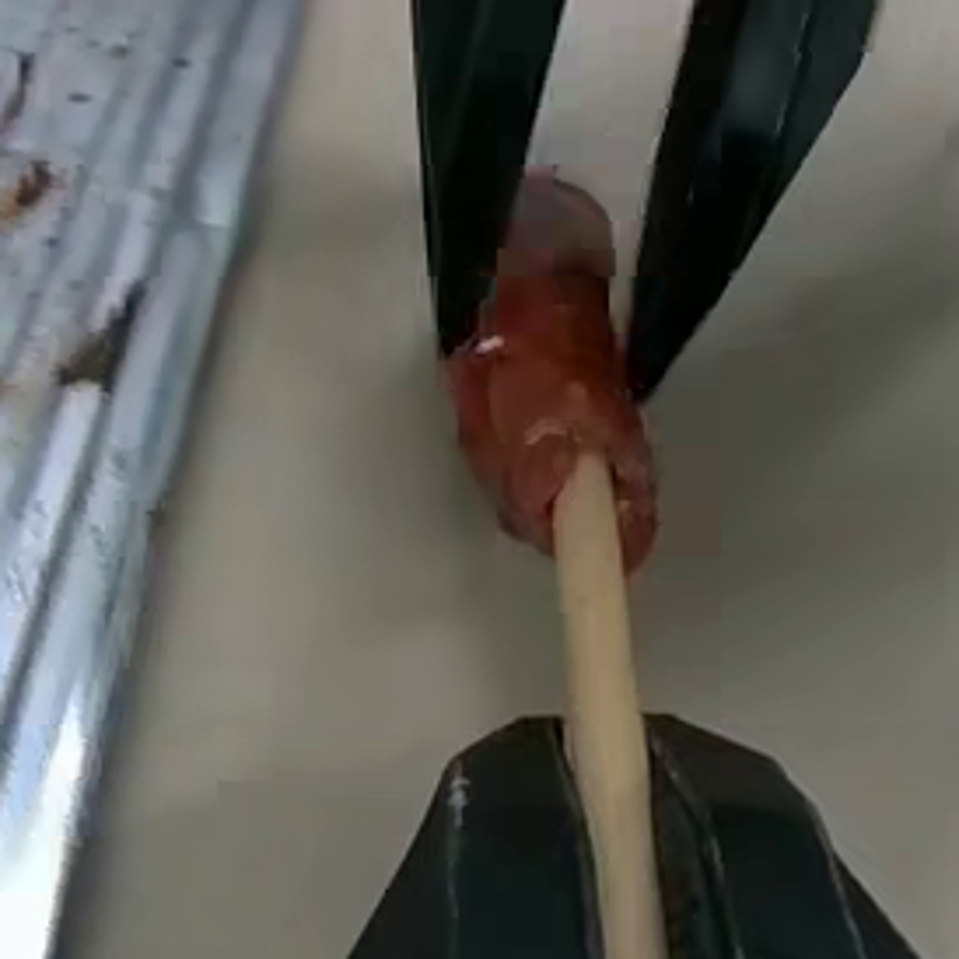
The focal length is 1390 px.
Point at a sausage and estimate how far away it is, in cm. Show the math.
Pixel: (540, 379)
Edges: (453, 393), (622, 363)
Size in pixels = √((622 - 453)² + (393 - 363)²) = 172 px
Real size ≈ 1.9 cm
Depth = focal length · real size / size in pixels = 1390 · 1.9 / 172 = 15.4 cm
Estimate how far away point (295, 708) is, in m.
0.140
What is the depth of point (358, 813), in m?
0.134
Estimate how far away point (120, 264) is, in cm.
17.1
